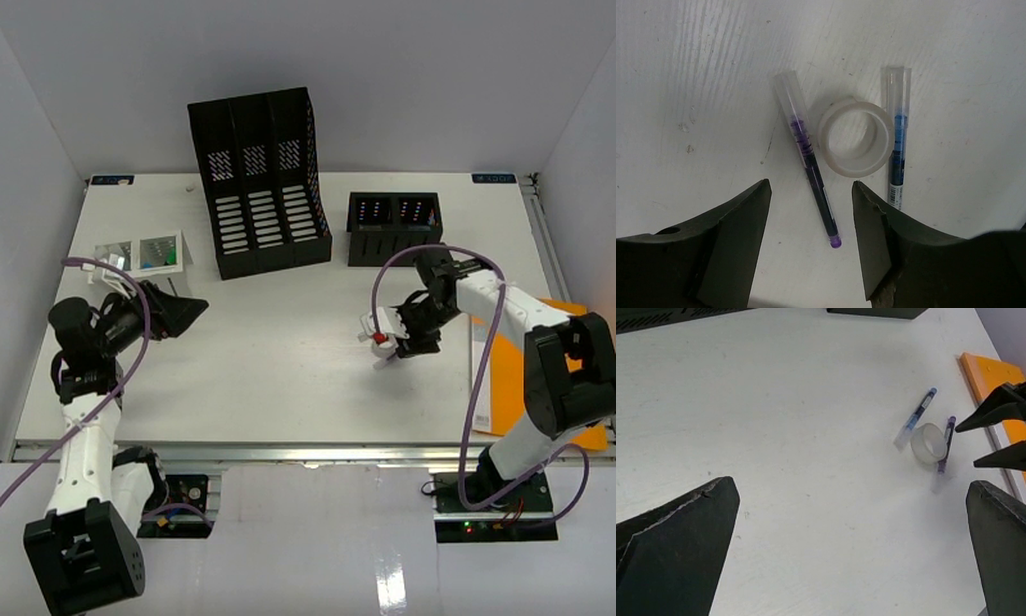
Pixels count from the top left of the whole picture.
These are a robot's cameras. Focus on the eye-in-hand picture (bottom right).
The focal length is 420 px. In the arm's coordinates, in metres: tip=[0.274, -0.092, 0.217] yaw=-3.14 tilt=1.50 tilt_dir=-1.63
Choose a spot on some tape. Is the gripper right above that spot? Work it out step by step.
Tape: pixel (929, 441)
Where the gripper would land: (659, 595)
Error right in the picture ~ 0.278 m
Error up in the picture ~ 0.240 m
Picture right, in the arm's axes = (cos(yaw), sin(yaw)) = (cos(-3.14), sin(-3.14)) = (-1.000, -0.002)
Picture up, in the arm's axes = (-sin(yaw), cos(yaw)) = (0.002, -1.000)
Move = error right * picture right + error up * picture up = 0.278 * (-1.000, -0.002) + 0.240 * (0.002, -1.000) = (-0.278, -0.241) m
Target = tip + move = (0.274, -0.092) + (-0.278, -0.241) = (-0.004, -0.333) m
Length of the move = sqrt((-0.278)**2 + (-0.241)**2) = 0.368 m
Lined up (within 0.02 m)? 0.368 >= 0.02, so no
